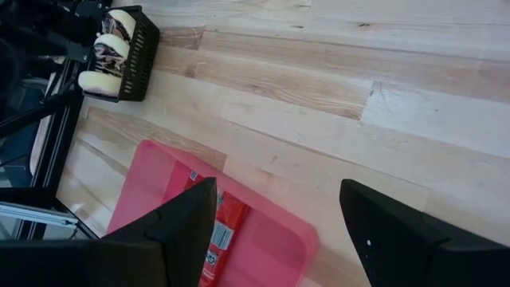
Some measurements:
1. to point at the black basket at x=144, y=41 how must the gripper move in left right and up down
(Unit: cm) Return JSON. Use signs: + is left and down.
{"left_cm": 19.5, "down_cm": -6.7}
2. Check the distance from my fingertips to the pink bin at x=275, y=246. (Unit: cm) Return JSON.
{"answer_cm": 21.7}
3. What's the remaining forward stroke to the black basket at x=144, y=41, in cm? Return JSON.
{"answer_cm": 36.3}
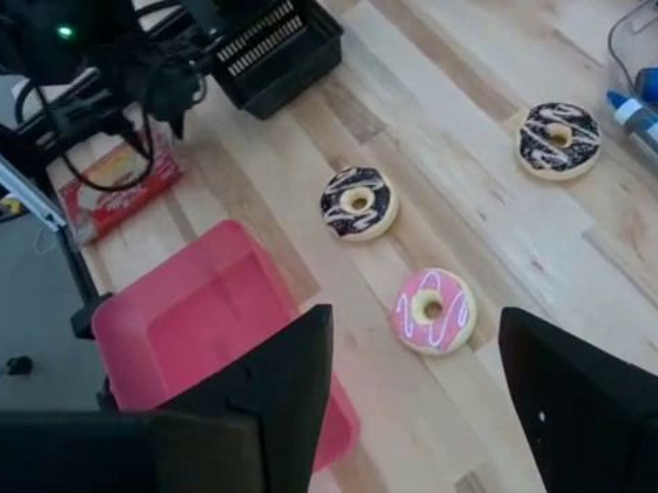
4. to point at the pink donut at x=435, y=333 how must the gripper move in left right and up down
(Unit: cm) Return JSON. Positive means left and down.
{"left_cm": -4.3, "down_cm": 16.2}
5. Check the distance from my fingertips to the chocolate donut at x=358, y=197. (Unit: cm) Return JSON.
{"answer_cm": 37.8}
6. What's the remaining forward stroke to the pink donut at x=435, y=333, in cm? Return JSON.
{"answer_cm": 26.2}
